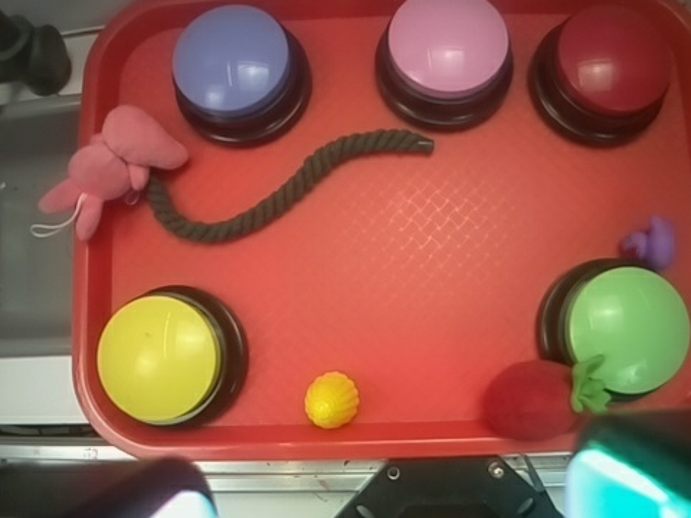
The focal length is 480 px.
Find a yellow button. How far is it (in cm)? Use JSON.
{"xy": [157, 347], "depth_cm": 26.4}
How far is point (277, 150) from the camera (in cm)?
30.4
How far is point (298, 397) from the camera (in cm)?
29.4
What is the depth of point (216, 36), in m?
0.27
